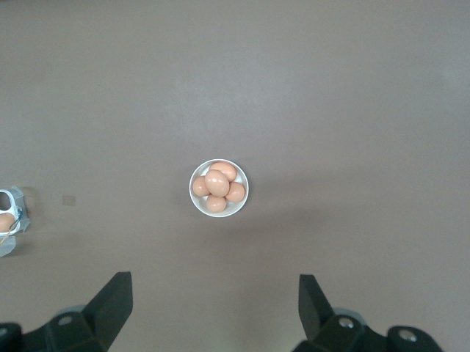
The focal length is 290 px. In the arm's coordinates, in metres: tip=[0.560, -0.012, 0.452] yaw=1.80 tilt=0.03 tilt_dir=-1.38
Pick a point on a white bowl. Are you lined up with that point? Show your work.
White bowl: pixel (232, 208)
Spot straight below the gripper: (235, 183)
Offset right in the picture ≈ -0.006 m
Offset up in the picture ≈ -0.053 m
Picture right, in the arm's axes = (cos(yaw), sin(yaw)) = (cos(1.80), sin(1.80)) = (-0.227, 0.974)
Picture up, in the arm's axes = (-sin(yaw), cos(yaw)) = (-0.974, -0.227)
Move = offset right · picture right + offset up · picture up = -0.006 · (-0.227, 0.974) + (-0.053) · (-0.974, -0.227) = (0.053, 0.006) m
New position = tip + move = (0.560, -0.012) + (0.053, 0.006) = (0.613, -0.006) m
Length of the move = √(0.053² + 0.006²) = 0.053 m
Lined up (within 0.02 m)? 0.053 ≥ 0.02, so no
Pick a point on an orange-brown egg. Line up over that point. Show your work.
Orange-brown egg: pixel (216, 203)
Spot straight below the gripper: (235, 183)
Offset right in the picture ≈ -0.038 m
Offset up in the picture ≈ -0.039 m
Picture right, in the arm's axes = (cos(yaw), sin(yaw)) = (cos(1.80), sin(1.80)) = (-0.227, 0.974)
Picture up, in the arm's axes = (-sin(yaw), cos(yaw)) = (-0.974, -0.227)
Move = offset right · picture right + offset up · picture up = -0.038 · (-0.227, 0.974) + (-0.039) · (-0.974, -0.227) = (0.047, -0.028) m
New position = tip + move = (0.560, -0.012) + (0.047, -0.028) = (0.607, -0.040) m
Length of the move = √(0.047² + (-0.028)²) = 0.055 m
Lined up to begin with (within 0.02 m)? 0.055 ≥ 0.02, so no
